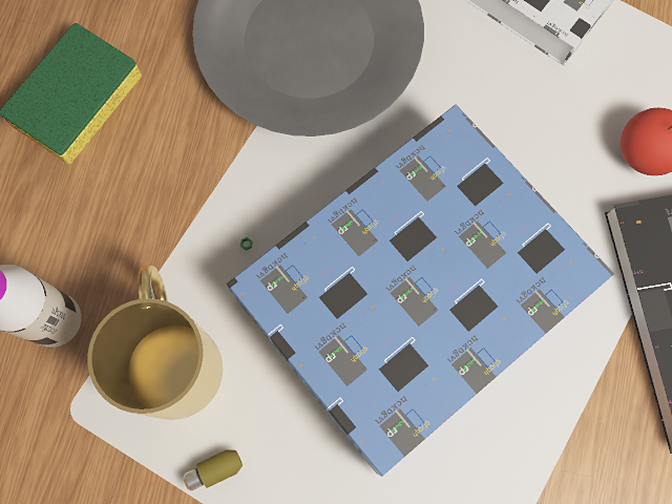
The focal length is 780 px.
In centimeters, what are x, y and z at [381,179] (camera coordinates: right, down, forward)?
(3.7, -5.9, 63.0)

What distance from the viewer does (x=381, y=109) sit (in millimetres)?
696

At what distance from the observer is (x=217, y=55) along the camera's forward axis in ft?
2.349

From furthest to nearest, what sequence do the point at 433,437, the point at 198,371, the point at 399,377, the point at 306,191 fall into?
the point at 306,191 → the point at 433,437 → the point at 399,377 → the point at 198,371

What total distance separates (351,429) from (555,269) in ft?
0.669

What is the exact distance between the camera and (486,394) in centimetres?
65.6

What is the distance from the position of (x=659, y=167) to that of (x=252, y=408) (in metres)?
0.404

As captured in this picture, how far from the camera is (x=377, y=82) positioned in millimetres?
715

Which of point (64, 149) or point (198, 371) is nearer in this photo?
point (198, 371)

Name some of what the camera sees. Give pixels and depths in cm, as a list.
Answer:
- plug (213, 469): 61.8 cm
- box (418, 287): 60.8 cm
- mug (153, 356): 65.7 cm
- sponge (71, 92): 69.1 cm

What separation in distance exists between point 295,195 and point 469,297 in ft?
0.620

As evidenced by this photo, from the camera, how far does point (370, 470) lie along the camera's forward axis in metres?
0.640

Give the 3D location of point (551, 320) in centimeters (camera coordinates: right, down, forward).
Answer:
(16.7, 5.3, 60.3)

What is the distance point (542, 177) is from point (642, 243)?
0.339 ft

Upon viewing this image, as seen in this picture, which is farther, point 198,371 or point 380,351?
point 380,351

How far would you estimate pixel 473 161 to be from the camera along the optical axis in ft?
2.083

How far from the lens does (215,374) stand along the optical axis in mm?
621

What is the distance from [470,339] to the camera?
59.8cm
